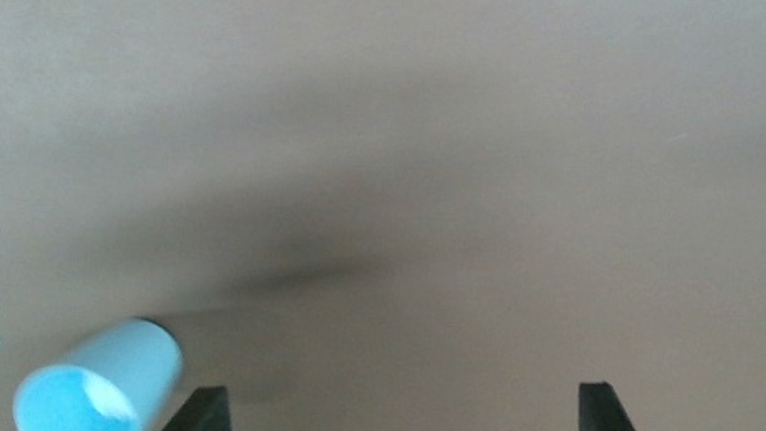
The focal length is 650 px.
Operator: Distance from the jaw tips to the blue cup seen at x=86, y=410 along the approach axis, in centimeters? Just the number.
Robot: 26
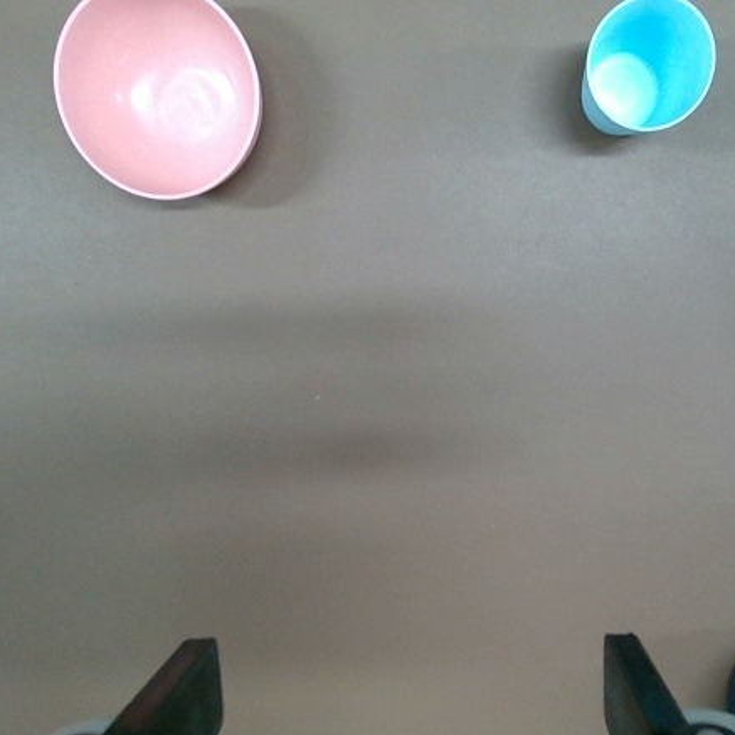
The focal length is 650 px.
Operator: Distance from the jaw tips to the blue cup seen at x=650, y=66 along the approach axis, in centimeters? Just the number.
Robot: 32
